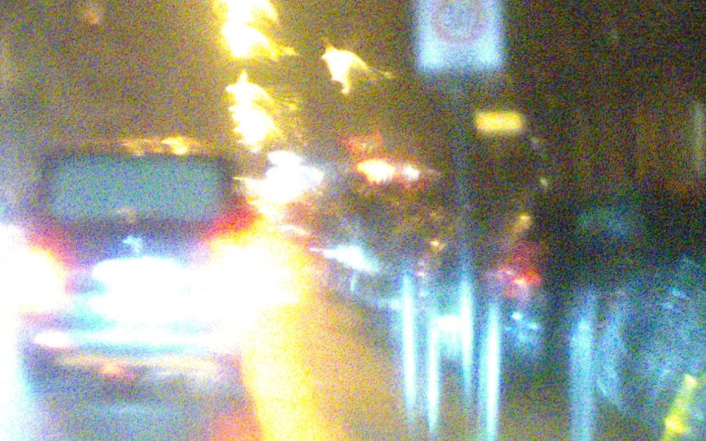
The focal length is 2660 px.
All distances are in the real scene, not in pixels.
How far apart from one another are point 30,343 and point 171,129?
192 cm

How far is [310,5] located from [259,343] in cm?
278

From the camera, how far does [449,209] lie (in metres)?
18.6

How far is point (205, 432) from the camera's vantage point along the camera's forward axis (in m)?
19.9

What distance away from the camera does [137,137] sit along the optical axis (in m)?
19.9

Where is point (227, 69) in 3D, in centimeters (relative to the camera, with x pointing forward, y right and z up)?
(1845, -87, 104)

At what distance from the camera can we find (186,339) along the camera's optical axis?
19.9 meters

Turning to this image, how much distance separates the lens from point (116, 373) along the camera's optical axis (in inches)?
782

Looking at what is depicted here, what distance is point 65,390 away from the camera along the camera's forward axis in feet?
65.1

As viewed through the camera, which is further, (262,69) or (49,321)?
(49,321)

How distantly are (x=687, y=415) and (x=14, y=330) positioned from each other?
671 cm

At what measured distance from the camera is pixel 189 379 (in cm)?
1991

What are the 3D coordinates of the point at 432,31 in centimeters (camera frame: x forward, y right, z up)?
(1861, 55, 131)

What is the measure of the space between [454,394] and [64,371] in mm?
3222

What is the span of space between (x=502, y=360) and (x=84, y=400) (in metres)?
3.27

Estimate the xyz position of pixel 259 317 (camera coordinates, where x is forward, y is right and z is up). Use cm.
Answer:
(1998, -70, -73)

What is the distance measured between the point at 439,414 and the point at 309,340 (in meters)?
1.70

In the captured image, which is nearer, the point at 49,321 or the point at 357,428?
the point at 357,428

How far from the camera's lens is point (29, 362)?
19.9m

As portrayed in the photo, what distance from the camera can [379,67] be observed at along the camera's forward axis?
1865 centimetres
